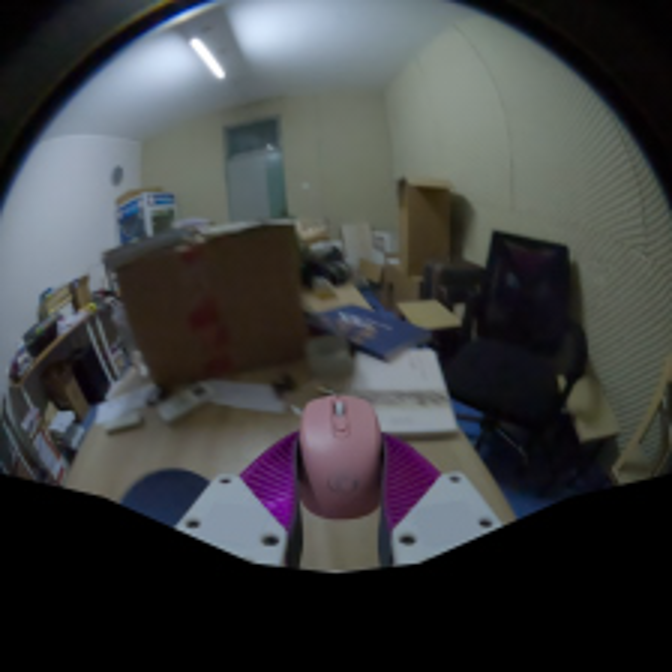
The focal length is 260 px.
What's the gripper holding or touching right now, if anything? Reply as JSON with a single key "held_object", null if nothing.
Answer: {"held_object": "pink computer mouse"}
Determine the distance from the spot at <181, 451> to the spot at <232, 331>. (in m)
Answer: 0.276
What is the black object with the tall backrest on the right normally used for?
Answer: sitting on
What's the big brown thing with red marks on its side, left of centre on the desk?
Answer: a cardboard box
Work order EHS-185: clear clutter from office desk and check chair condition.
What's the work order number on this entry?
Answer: The work order number is EHS-185.
